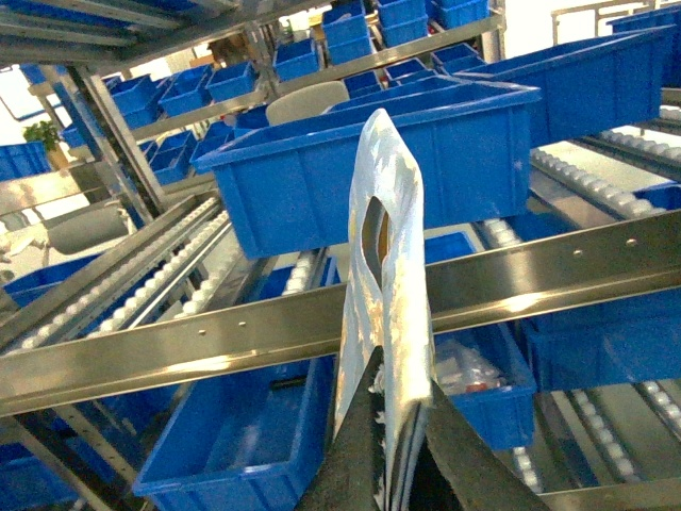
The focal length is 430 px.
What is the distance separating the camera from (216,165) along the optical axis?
25.70 inches

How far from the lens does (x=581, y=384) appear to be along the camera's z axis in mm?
898

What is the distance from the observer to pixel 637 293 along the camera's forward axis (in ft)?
1.654

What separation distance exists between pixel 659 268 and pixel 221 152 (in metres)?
0.604

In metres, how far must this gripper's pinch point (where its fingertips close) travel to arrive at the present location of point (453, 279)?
0.456

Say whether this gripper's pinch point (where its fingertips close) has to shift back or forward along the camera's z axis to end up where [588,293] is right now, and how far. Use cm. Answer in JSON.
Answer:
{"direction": "forward", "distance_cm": 40.8}

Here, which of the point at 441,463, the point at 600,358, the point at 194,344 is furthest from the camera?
the point at 600,358

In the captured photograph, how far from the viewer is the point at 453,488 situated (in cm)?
6.2

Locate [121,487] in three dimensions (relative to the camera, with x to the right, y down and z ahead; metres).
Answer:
(-0.545, 0.536, 0.999)

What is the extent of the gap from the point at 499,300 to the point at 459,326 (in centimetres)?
6.0

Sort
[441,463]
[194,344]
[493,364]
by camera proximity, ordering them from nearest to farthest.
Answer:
[441,463], [194,344], [493,364]

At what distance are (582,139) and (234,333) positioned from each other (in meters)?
0.906

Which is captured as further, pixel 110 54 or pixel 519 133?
pixel 110 54

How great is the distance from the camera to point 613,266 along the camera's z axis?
510mm

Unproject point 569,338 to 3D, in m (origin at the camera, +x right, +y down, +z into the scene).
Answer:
(0.439, 0.155, 0.861)

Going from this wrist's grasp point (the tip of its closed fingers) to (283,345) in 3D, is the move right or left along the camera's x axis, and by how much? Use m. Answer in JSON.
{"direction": "left", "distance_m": 0.100}

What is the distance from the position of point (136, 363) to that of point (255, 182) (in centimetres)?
31.5

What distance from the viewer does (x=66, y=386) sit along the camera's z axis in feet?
2.088

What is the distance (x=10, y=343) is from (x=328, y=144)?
65.3cm

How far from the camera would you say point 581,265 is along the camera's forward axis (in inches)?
20.08

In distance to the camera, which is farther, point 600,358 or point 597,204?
point 600,358

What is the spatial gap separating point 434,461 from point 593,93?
1073 mm

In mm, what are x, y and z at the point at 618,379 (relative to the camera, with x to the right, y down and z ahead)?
(553, 247, 883)

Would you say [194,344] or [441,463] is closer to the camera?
[441,463]

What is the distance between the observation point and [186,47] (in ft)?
4.069

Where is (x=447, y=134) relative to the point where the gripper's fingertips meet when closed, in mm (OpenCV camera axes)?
(123, -199, 495)

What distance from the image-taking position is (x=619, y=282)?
0.505 meters
